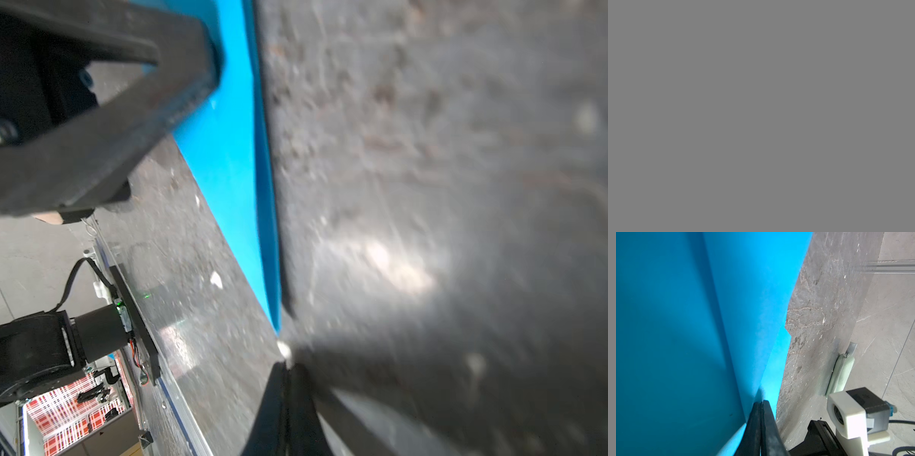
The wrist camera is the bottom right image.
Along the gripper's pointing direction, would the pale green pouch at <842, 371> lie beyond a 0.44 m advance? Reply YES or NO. NO
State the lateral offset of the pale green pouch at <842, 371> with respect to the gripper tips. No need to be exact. right: 26 cm
